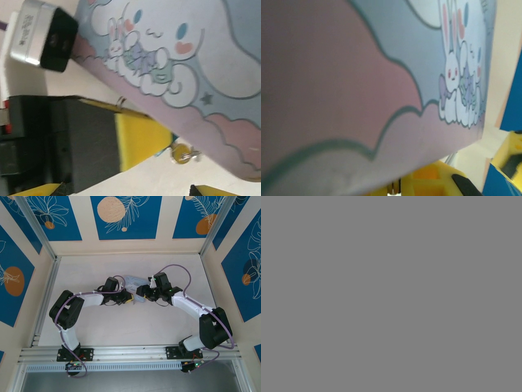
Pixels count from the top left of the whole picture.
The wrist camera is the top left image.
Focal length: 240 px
**Find the difference in distance from the camera, the spot at (49, 80) versus the cartoon tin at (200, 52). Use a full sentence.**
Relative to the cartoon tin at (200, 52), the spot at (49, 80) is further back by 30.0 cm.

**Along the viewing direction, how far away is the spot at (220, 44)? Use a full sentence.**
In this image, the depth of the spot at (220, 44) is roughly 10.4 cm.

**Compare the depth of the spot at (202, 33) and the spot at (76, 5); which is closer to the camera? Use a full sentence.**
Checking the spot at (202, 33) against the spot at (76, 5), the one with less depth is the spot at (202, 33).

**Find out if the spot at (160, 2) is farther than 10 cm from the camera
(yes/no)**
yes

